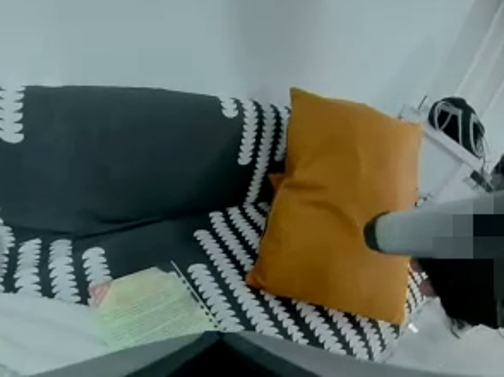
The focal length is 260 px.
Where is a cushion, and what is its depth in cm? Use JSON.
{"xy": [331, 213], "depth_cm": 52.8}
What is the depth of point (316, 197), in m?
0.546
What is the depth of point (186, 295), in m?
0.448
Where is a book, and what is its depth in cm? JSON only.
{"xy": [143, 305], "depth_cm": 40.3}
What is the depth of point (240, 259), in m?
0.622
